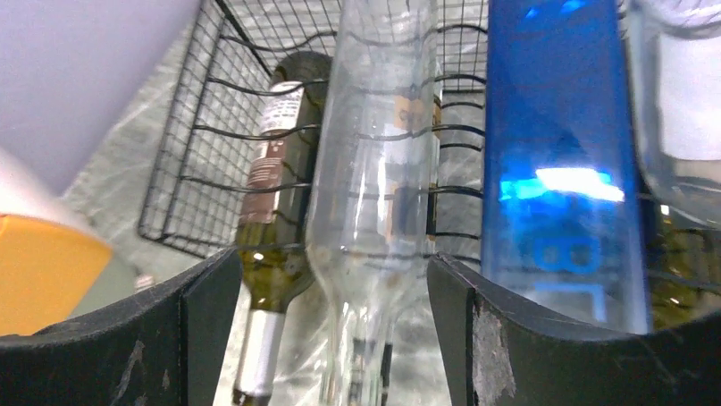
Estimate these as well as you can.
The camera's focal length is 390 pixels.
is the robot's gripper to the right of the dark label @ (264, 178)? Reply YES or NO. YES
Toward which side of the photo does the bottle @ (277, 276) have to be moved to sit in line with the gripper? Right
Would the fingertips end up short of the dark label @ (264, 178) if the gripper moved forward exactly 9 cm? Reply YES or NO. YES
